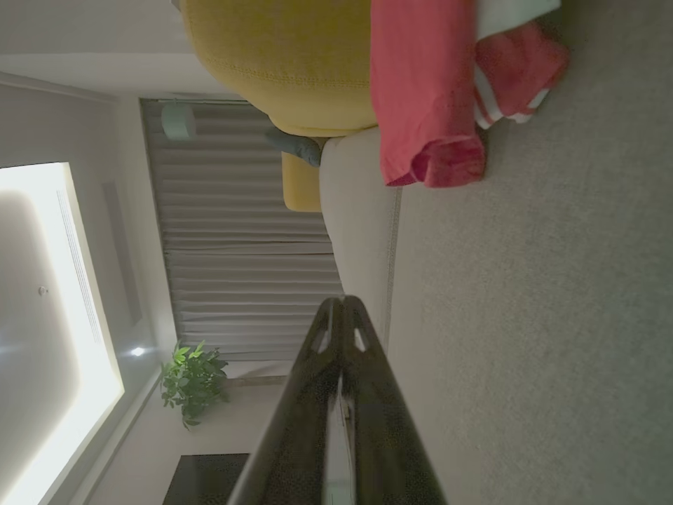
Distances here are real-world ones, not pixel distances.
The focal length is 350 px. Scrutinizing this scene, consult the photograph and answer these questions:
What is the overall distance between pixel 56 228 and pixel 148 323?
65.51 inches

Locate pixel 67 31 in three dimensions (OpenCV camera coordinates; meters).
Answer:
(-1.232, -1.012, 1.608)

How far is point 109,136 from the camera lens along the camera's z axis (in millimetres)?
3411

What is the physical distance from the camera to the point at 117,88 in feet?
9.217

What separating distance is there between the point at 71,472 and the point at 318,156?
3226 mm

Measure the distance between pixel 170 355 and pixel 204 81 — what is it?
3319 millimetres

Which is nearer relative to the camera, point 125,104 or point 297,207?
point 297,207

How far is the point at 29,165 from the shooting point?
2419 millimetres

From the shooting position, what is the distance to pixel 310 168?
9.322ft

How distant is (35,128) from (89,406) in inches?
98.31

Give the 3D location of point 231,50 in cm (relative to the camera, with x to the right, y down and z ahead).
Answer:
(-14.4, -27.7, 49.3)

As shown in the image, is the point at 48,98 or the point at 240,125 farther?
the point at 240,125

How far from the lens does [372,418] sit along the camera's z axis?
0.064 m

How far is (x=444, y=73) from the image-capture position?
14.7 centimetres

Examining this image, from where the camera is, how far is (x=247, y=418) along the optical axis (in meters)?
3.365

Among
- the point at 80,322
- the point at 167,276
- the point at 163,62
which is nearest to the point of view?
the point at 163,62

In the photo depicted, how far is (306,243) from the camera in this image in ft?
13.233

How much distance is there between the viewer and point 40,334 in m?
2.689

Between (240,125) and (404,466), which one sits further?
(240,125)

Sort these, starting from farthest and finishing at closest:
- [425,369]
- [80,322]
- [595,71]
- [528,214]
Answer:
[80,322] → [425,369] → [528,214] → [595,71]

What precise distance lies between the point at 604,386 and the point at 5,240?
10.904ft

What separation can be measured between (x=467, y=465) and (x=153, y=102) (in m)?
4.111

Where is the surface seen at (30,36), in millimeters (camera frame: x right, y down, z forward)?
(-1410, -1000, 1600)
